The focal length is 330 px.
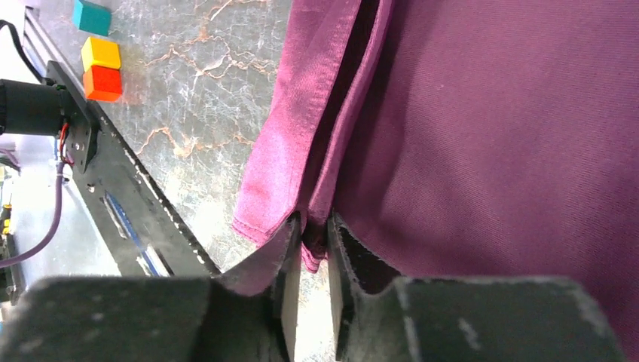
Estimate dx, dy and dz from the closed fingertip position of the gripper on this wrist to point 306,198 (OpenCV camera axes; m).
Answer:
(-0.004, -0.009, -0.003)

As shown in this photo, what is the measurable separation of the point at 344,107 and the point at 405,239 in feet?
0.21

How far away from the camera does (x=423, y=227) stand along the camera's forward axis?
13.7 cm

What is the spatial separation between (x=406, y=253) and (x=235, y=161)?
0.13 meters

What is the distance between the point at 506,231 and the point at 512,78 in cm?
5.5

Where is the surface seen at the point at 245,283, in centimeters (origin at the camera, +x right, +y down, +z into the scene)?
(-1.6, 2.3, 7.3)

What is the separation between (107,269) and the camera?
0.36 m

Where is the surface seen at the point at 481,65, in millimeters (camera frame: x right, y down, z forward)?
(61, -44, 121)

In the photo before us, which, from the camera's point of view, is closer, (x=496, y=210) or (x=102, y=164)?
(x=496, y=210)

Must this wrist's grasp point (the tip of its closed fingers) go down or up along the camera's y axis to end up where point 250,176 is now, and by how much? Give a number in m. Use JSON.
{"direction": "up", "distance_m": 0.020}

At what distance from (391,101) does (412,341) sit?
4.96 inches

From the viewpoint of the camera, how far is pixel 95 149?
0.37m

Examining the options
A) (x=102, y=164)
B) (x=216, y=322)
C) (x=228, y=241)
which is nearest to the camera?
(x=216, y=322)

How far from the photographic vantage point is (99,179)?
0.37 meters

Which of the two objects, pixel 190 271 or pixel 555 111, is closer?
pixel 555 111

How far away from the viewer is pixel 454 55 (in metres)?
0.13

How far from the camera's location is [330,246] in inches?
4.65

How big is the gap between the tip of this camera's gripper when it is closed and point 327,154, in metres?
0.03

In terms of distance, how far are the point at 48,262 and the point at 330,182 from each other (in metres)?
0.60

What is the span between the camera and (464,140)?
0.412ft

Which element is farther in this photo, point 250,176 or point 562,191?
point 250,176

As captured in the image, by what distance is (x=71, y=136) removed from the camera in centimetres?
40.2

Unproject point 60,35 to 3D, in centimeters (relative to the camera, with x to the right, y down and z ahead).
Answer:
(-35.9, -20.4, 45.0)

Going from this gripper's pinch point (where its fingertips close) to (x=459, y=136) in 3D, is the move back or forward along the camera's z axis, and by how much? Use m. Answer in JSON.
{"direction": "back", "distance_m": 0.023}

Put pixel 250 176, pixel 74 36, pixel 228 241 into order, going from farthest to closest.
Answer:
pixel 74 36, pixel 228 241, pixel 250 176

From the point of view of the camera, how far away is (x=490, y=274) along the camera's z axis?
0.399 feet

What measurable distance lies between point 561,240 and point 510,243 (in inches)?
0.59
